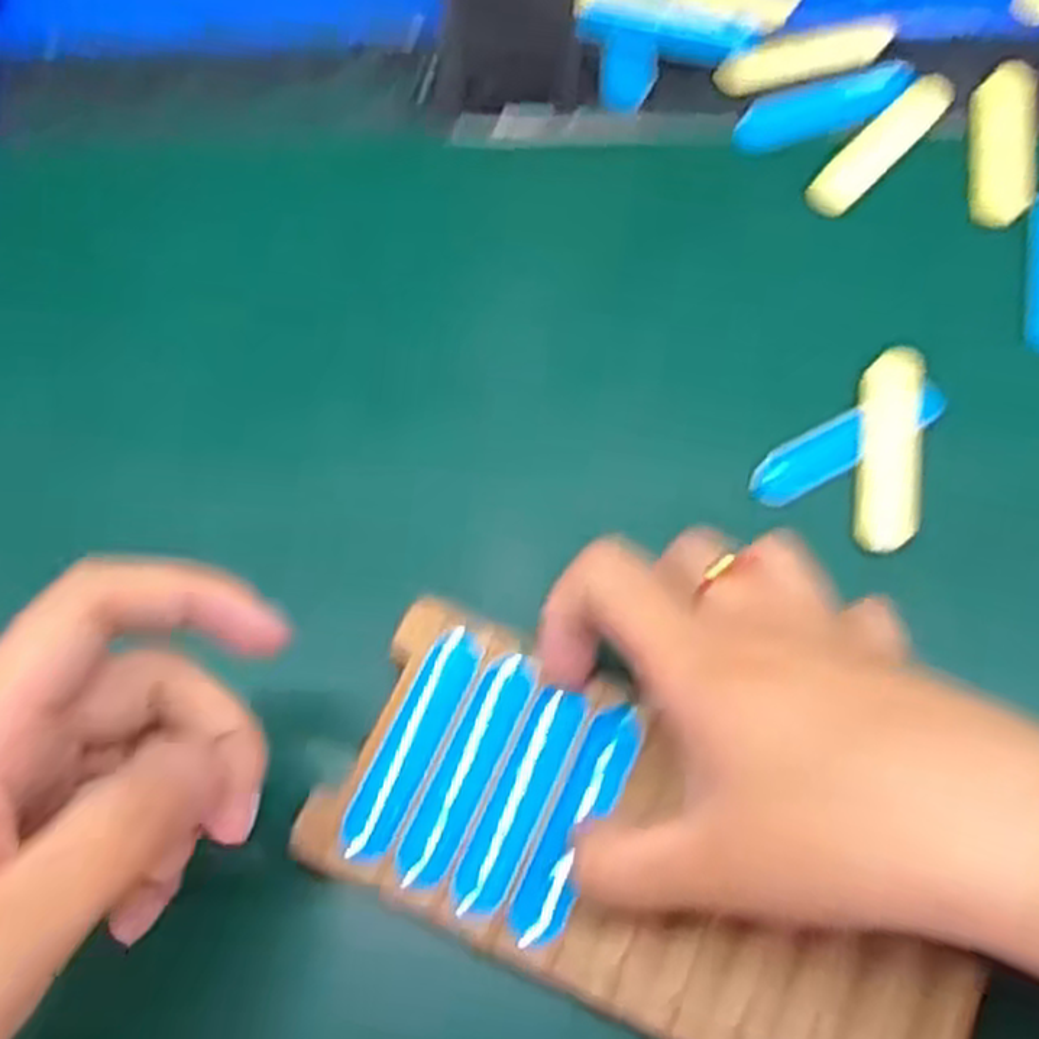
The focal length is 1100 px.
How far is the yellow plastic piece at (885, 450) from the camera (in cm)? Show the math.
Edges: (894, 346), (887, 553)
True size ≈ 6.3 cm
Size in the image = √((894 - 887)² + (553 - 346)²) = 207 px
Depth = focal length · true size / size in the image = 1100 · 6.3 / 207 = 33.5 cm
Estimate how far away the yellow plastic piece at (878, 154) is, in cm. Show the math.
Edges: (814, 210), (946, 80)
True size ≈ 6.3 cm
Size in the image = √((946 - 814)² + (210 - 80)²) = 185 px
Depth = focal length · true size / size in the image = 1100 · 6.3 / 185 = 37.5 cm
